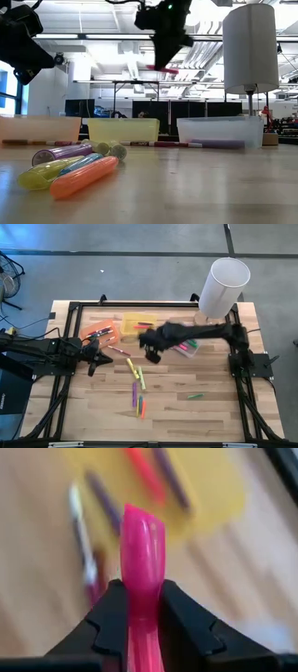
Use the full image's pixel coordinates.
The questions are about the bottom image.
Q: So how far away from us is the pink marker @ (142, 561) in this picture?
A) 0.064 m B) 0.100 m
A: B) 0.100 m
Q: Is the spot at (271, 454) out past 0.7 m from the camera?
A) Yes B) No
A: B) No
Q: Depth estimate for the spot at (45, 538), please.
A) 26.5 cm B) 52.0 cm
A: A) 26.5 cm
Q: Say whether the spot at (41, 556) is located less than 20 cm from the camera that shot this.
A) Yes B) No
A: B) No
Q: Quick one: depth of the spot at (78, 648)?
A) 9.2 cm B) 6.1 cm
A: B) 6.1 cm
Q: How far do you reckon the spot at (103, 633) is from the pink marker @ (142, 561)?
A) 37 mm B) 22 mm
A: A) 37 mm
